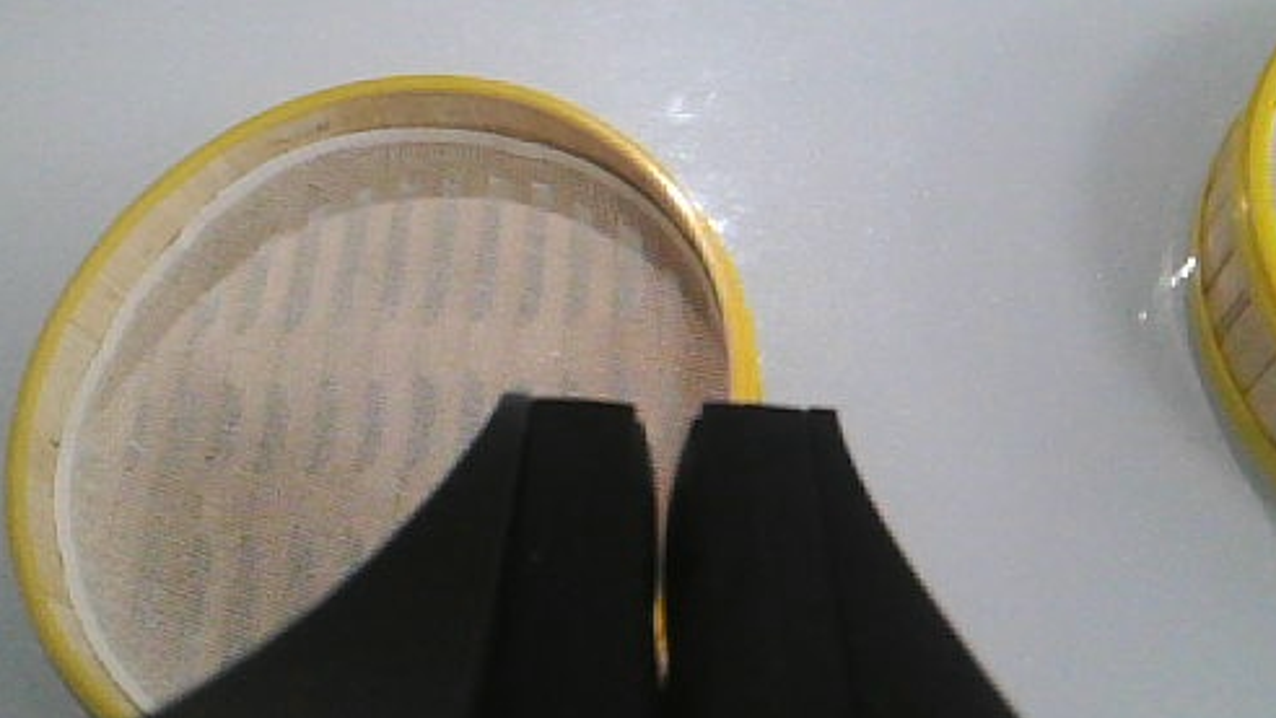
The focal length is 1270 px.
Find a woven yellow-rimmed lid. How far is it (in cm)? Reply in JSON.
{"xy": [283, 343], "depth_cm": 43.0}
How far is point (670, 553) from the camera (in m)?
0.10
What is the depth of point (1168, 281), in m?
0.43
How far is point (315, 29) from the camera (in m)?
0.52
